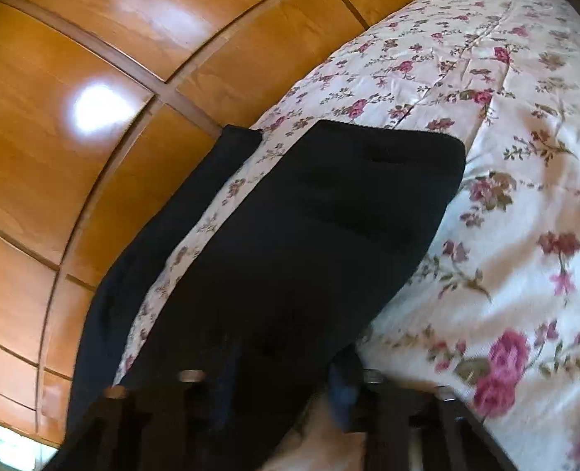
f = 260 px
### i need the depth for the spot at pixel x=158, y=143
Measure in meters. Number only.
0.345

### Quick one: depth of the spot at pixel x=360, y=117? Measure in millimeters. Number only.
197

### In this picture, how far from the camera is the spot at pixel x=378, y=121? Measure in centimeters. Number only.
18.1

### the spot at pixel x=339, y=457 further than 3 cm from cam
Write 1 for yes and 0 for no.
1

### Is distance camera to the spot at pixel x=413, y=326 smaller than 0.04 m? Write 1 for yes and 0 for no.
0

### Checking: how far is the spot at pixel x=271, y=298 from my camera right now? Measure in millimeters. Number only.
126

